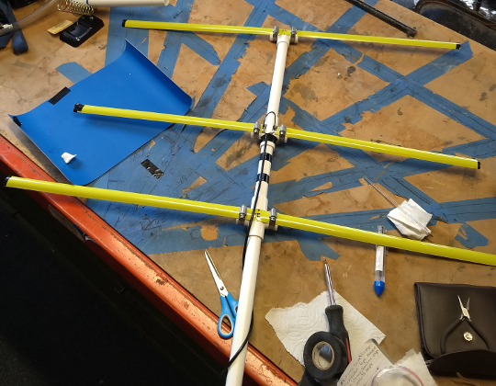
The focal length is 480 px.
Let's figure out how wide the blue pen is. (Unit: m)
=> 0.014 m
What's the biggest dimension of the screwdriver with black handle seen at (327, 345)? (Unit: m)
=> 0.211 m
Please compare the yellow tape measure element seen at (289, 135) and the screwdriver with black handle seen at (327, 345) and say which is nearer to the camera.
=> the screwdriver with black handle
teleop here, will the roll of black tape fit between the pads at 0.13 m open?
=> yes
The yellow tape measure element seen at (289, 135) — how long is it? (Unit: m)
=> 0.829 m
So how long's the blue pen? (Unit: m)
=> 0.131 m
If I'm looking through this camera, how far away is the roll of black tape? (Unit: m)
=> 0.809 m
